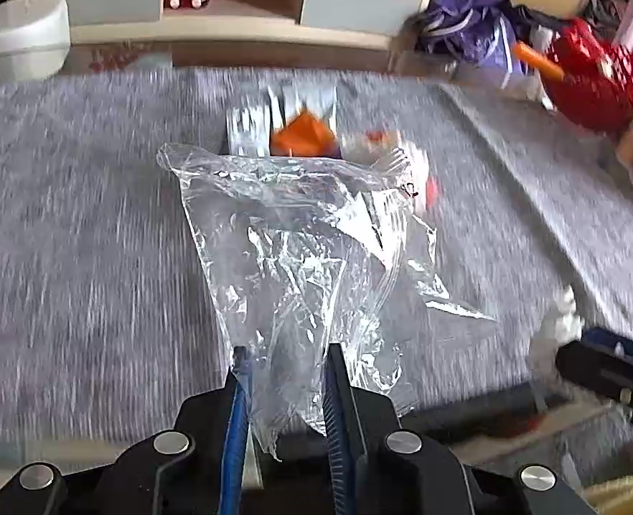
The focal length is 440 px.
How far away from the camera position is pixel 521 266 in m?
0.338

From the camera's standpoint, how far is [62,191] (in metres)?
0.299

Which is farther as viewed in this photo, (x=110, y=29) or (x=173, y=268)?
(x=110, y=29)

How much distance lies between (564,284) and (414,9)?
1.524m

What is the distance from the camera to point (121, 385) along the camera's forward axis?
214mm

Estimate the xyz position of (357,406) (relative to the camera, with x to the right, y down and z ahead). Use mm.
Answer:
(9, 33, 93)

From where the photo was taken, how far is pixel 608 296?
1.102 ft

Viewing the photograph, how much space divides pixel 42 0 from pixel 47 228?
1268mm

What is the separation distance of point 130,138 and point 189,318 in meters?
0.195

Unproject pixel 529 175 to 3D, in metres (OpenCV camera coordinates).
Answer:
(0.234, -0.088, 0.440)

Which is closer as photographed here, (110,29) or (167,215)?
(167,215)

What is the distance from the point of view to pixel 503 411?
0.253 metres

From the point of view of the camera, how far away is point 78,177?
1.022 ft

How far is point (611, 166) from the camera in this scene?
1.705 ft

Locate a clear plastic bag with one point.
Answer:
(303, 245)

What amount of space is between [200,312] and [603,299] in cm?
33.3

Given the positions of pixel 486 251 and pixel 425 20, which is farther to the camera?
pixel 425 20

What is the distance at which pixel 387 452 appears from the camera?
0.077 m
